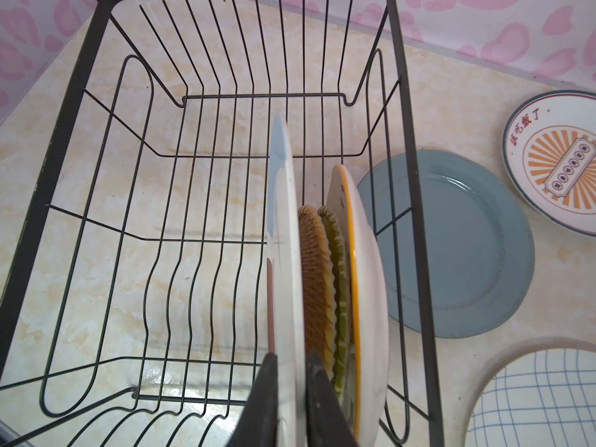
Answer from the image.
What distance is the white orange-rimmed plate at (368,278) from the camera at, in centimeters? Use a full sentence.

The white orange-rimmed plate at (368,278) sits 11.6 centimeters from the camera.

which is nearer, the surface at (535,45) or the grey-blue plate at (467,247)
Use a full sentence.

Depth-wise, of the surface at (535,45) and the grey-blue plate at (467,247), the nearer is the grey-blue plate at (467,247).

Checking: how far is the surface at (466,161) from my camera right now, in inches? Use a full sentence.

The range from the camera to the surface at (466,161) is 13.5 inches.

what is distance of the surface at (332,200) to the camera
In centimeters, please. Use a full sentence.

The surface at (332,200) has a depth from the camera of 16.8 centimeters.

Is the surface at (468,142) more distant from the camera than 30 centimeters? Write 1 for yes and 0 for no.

1

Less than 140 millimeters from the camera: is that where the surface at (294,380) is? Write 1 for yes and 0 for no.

1

